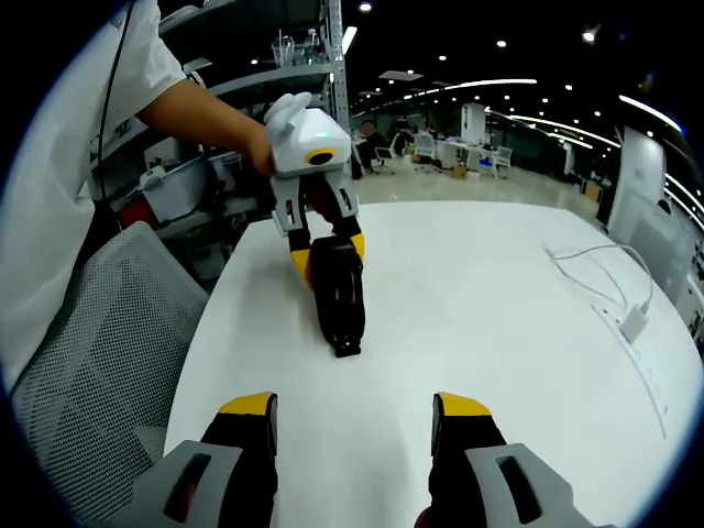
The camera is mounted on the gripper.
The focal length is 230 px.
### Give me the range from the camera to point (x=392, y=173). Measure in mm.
3732

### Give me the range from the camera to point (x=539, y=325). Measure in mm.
210

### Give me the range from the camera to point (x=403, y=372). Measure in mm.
190

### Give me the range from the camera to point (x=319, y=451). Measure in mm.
137

